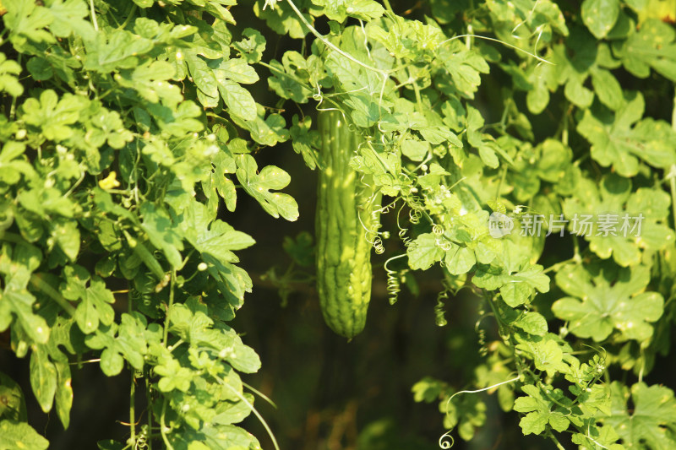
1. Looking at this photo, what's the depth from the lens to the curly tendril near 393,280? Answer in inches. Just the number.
36.6
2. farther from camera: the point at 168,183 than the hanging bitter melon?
No.
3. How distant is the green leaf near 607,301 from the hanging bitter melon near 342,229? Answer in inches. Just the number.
13.4
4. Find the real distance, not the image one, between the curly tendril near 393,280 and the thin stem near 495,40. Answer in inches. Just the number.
11.2
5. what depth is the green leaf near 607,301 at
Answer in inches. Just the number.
42.9
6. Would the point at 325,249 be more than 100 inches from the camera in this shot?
No.
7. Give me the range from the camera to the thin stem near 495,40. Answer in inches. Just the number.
39.3
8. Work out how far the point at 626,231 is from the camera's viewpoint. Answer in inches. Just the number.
43.3
